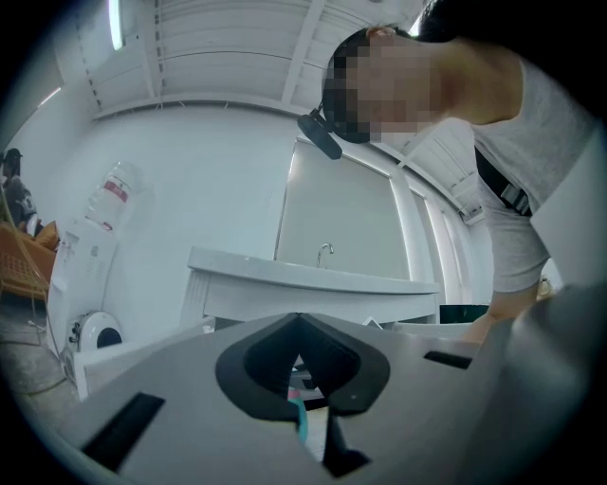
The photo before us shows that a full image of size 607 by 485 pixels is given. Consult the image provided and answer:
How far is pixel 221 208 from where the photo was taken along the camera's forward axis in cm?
85.3

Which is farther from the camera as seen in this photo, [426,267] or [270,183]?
[426,267]

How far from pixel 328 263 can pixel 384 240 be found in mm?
795

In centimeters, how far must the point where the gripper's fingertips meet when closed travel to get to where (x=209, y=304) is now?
27.3

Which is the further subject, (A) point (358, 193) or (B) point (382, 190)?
(B) point (382, 190)

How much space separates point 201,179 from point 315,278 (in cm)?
110.1

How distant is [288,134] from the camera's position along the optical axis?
136.3 centimetres

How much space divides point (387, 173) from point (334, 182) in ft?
3.975

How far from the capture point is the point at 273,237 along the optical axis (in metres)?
0.887

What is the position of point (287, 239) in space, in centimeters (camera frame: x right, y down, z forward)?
(-10.5, -3.2, 109.2)

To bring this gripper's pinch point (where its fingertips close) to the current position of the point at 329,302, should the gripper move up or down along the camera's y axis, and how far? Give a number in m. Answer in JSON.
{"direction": "down", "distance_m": 0.103}

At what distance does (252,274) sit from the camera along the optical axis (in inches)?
11.47

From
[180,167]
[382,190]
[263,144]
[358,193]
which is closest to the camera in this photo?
[180,167]

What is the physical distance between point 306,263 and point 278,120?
174.1cm

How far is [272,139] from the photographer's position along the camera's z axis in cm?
125.0

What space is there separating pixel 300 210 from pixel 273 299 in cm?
100.1

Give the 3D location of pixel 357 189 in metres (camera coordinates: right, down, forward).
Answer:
(0.670, -0.646, 1.595)

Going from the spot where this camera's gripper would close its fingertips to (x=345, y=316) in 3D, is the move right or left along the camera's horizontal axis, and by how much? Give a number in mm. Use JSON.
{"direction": "right", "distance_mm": 112}

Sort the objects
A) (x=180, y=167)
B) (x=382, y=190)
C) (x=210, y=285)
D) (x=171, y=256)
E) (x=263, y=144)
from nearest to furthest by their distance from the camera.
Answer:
(x=210, y=285)
(x=171, y=256)
(x=180, y=167)
(x=263, y=144)
(x=382, y=190)

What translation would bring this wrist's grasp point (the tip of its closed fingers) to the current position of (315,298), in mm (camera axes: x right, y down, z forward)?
(27, 88, 239)

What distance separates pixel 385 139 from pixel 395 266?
192.2 centimetres

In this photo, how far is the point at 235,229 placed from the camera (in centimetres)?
83.3

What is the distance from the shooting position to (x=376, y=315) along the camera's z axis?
15.02 inches

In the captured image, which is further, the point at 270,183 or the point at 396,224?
the point at 396,224

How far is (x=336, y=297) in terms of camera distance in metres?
0.366

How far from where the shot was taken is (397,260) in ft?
4.637

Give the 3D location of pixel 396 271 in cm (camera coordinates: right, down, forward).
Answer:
(102.5, 30.2, 135.3)
